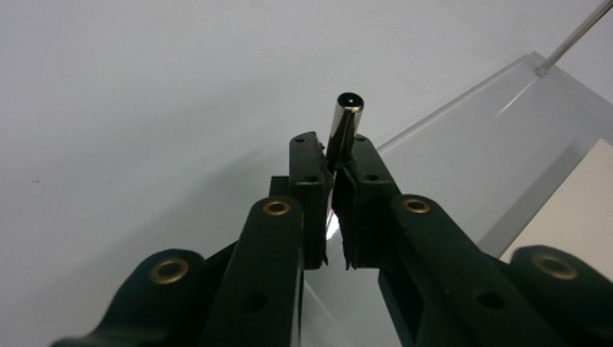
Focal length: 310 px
Question: Distance of the spot at pixel (127, 35) relative to the short metal peg seen at (344, 119)?
Answer: ~109 millimetres

Question: From the camera's point of view, is the short metal peg seen at (344, 119) more than 200 millimetres away? True or false?
Answer: false

Question: What is the distance between the camera and the spot at pixel (354, 54)?
Answer: ~176 millimetres

Question: How far is the spot at pixel (207, 77) from where the picture was taken?
Answer: ~139 millimetres

Question: Give me the range from the camera to the spot at pixel (109, 226).
Answer: ~102 millimetres

